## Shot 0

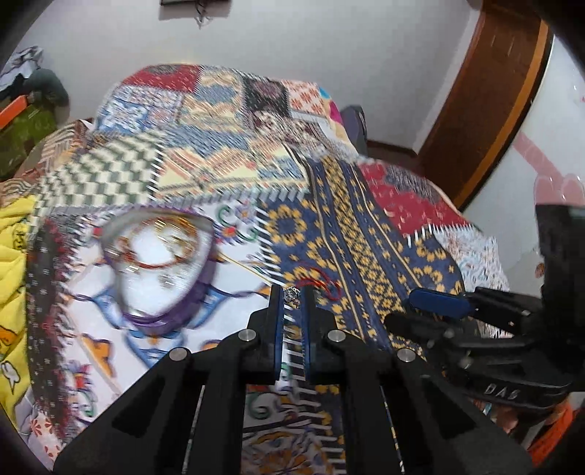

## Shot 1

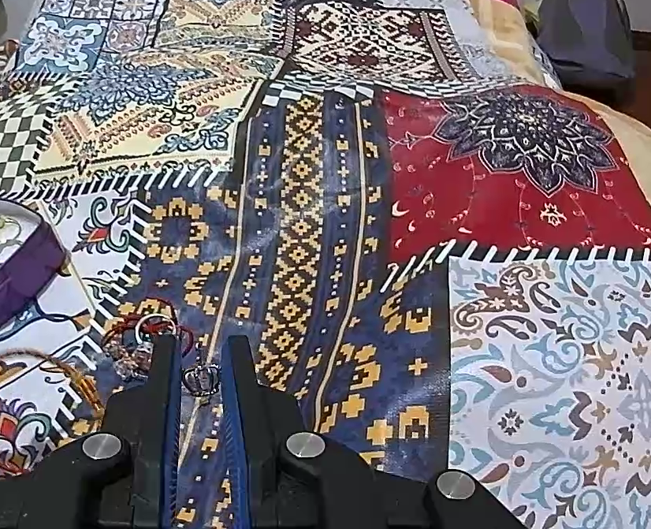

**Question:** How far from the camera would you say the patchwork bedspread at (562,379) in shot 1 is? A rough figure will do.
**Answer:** It's about 0.15 meters away.

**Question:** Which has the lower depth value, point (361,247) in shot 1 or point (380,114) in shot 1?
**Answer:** Point (361,247) in shot 1 sits closer.

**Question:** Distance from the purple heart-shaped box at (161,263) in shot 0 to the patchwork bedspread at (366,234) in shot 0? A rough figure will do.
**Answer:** My estimate is 0.21 meters.

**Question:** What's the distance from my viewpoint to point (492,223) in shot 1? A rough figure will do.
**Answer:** 0.22 meters from the camera.

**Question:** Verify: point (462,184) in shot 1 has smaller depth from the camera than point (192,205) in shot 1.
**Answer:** yes

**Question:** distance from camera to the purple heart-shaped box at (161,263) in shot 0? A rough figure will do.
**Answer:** Around 0.14 meters.

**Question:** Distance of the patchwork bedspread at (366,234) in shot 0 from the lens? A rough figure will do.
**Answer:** About 0.25 meters from the camera.

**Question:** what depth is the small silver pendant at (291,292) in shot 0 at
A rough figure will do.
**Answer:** 0.18 meters or so.

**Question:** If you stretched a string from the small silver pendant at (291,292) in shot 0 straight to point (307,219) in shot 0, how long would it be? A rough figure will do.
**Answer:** That's roughly 0.09 meters.

